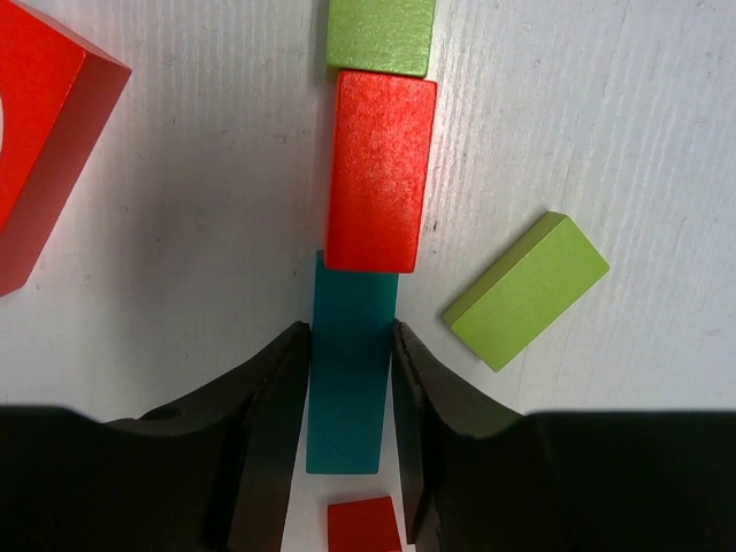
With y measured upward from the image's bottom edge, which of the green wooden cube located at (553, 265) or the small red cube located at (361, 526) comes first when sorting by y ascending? The small red cube
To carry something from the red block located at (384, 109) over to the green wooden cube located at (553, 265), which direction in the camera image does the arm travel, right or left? Right
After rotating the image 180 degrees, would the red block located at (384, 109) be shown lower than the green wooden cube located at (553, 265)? Yes
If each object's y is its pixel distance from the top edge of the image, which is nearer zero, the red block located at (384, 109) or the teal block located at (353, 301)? The red block
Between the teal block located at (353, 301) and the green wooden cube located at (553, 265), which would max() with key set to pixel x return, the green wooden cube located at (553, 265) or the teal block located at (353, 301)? The green wooden cube
